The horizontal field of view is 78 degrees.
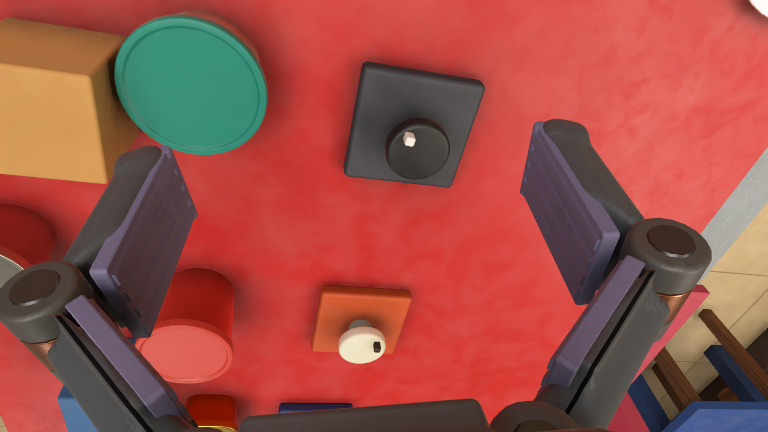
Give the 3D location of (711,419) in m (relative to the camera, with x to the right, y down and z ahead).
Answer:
(1.068, 0.663, 1.552)

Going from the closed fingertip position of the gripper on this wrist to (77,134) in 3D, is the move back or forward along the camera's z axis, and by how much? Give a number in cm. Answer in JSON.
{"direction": "forward", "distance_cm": 19.3}

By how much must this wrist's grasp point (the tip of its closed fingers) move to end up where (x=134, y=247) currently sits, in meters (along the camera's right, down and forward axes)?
(-0.047, 0.021, -0.032)

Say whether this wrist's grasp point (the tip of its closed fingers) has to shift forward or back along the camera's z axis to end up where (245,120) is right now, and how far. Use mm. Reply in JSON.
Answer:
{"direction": "forward", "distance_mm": 228}

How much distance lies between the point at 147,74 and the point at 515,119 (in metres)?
0.317

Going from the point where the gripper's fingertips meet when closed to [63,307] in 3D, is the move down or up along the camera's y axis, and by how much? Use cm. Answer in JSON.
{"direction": "down", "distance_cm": 3.1}

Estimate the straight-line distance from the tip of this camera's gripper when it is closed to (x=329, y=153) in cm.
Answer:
32.8

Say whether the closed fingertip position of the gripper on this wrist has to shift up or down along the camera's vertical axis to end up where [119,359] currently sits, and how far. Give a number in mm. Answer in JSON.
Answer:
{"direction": "down", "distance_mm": 38}

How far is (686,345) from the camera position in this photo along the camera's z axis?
208.9 cm

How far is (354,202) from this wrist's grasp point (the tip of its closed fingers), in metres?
0.361

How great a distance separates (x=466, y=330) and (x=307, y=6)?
1.496 ft

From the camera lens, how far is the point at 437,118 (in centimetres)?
42.7

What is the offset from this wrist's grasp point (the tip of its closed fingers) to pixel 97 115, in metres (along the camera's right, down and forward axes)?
(-0.187, -0.055, 0.188)

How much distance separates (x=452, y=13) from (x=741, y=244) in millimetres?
1838

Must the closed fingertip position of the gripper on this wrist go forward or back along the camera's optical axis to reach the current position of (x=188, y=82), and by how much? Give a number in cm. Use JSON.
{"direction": "forward", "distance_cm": 20.6}

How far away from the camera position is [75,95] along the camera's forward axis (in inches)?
12.28

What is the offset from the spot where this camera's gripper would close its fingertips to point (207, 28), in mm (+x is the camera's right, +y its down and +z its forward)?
(-111, -112, 183)

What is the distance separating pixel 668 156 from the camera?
505 mm

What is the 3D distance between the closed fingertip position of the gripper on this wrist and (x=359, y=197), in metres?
0.357

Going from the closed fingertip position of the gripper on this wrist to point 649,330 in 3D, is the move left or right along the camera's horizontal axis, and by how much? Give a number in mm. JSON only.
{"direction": "right", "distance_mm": 57}
